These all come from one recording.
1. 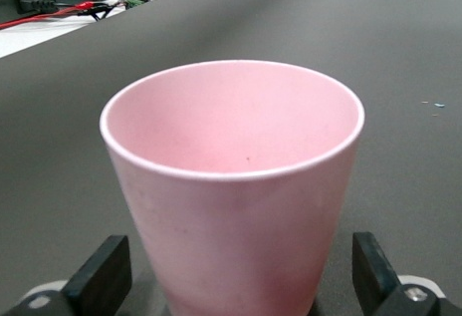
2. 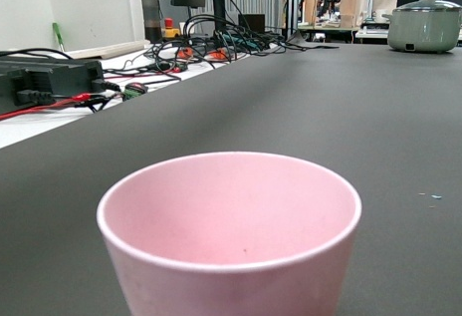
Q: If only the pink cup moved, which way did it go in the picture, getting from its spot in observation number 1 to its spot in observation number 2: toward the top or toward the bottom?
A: Toward the bottom
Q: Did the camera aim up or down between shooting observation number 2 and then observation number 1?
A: Down
